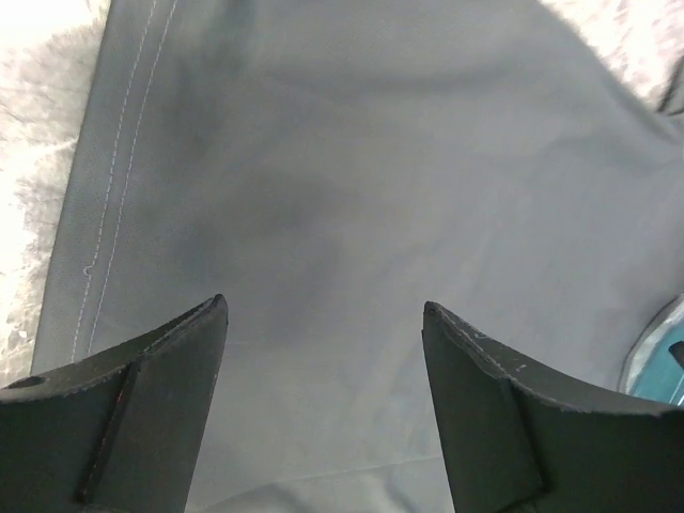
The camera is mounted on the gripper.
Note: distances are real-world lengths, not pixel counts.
[request] Report the point-to-point distance between point (553, 164) and point (363, 460). Round it.
[reply] Roughly 26 centimeters
[request] Not the pixel distance, the real one: how far is point (621, 125) from point (545, 406)? Round it.
[reply] Roughly 34 centimeters
[request] Which one is closer to the lens, point (545, 406) or point (621, 125), in this image?
[reply] Point (545, 406)
